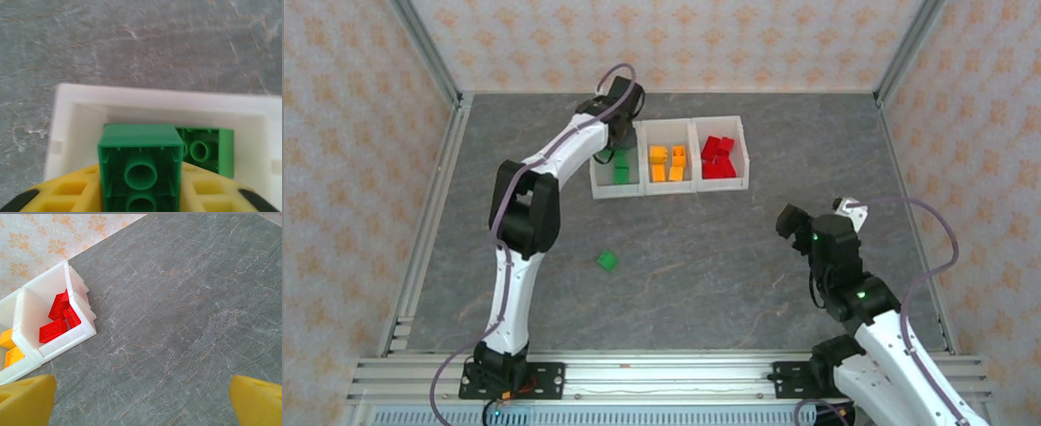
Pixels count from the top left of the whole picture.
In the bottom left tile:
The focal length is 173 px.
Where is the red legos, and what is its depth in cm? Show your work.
Location: (57, 322)
Edge pixels: (39, 337), (66, 323)
Size in pixels = √((66 - 39)² + (337 - 323)²) = 30 px
Real size ≈ 5.5 cm
Distance = focal length × real size / size in pixels = 173 × 5.5 / 30 = 31.7 cm
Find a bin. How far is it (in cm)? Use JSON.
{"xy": [83, 329], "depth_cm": 30.0}
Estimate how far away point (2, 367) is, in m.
0.37
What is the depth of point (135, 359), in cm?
27.9
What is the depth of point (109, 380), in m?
0.28
